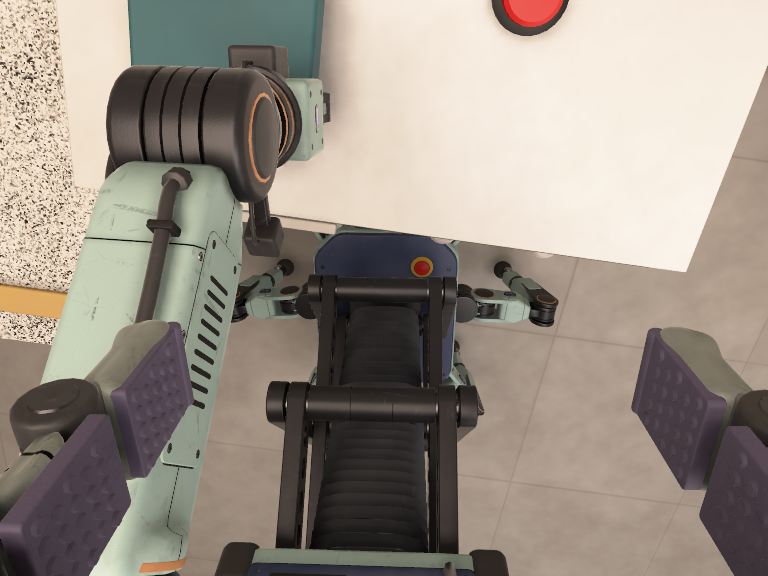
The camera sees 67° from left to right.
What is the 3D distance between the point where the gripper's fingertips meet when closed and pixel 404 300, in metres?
0.874

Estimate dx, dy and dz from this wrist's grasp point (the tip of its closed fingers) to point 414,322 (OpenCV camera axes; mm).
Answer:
(55, 51, 1031)

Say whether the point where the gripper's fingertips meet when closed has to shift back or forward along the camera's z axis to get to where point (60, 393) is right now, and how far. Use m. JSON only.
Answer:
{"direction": "back", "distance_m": 0.031}

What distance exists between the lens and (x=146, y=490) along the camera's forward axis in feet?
0.739

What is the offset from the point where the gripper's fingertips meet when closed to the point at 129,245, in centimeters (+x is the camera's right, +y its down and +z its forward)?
(-11.8, -3.6, 11.6)

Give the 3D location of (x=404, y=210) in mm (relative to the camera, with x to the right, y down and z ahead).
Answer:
(22, -81, 611)

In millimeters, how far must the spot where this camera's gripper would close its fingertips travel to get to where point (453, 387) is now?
594

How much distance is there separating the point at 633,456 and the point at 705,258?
66.9 centimetres

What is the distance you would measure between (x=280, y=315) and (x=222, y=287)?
1075 mm

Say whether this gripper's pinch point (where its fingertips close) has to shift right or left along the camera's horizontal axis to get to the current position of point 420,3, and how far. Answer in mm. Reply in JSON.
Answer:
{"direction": "right", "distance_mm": 27}

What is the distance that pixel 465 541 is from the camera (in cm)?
199.7

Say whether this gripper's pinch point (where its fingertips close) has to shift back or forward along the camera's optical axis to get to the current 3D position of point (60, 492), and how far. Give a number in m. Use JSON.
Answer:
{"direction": "back", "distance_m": 0.048}

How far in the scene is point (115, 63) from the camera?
56.0 centimetres

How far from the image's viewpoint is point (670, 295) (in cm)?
156.6

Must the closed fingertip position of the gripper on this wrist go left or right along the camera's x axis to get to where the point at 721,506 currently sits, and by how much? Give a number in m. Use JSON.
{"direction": "right", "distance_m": 0.053}

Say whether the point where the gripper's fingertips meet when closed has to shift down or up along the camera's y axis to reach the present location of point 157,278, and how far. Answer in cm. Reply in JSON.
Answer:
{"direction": "up", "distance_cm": 2.2}

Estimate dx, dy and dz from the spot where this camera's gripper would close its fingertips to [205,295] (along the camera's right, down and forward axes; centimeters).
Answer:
(-8.8, -1.4, 12.6)

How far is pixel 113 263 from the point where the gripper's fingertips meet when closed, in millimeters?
170

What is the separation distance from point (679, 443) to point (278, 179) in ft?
1.749

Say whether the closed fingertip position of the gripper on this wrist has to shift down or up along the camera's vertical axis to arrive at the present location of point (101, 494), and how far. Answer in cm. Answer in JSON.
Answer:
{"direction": "down", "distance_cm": 1.9}
